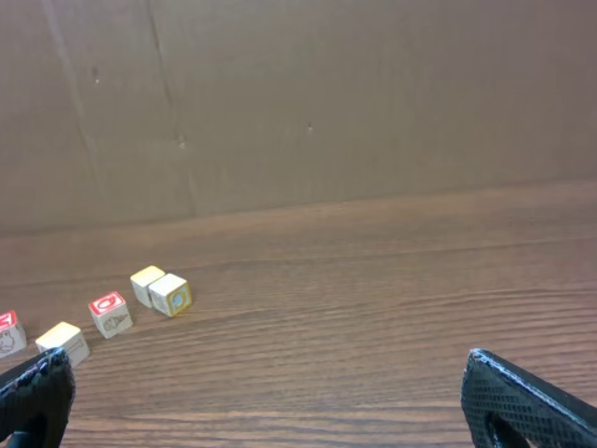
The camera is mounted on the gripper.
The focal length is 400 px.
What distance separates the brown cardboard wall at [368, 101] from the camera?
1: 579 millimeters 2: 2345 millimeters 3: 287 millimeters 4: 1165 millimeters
1
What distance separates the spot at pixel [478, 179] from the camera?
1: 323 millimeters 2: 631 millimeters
2
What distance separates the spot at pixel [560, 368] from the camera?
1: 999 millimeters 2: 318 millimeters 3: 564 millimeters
2
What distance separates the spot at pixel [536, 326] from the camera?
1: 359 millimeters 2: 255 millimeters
1
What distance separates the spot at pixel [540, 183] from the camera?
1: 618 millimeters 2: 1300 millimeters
1
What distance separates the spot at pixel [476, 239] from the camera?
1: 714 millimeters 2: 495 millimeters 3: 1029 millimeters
2
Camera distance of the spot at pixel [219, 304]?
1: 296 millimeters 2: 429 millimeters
2
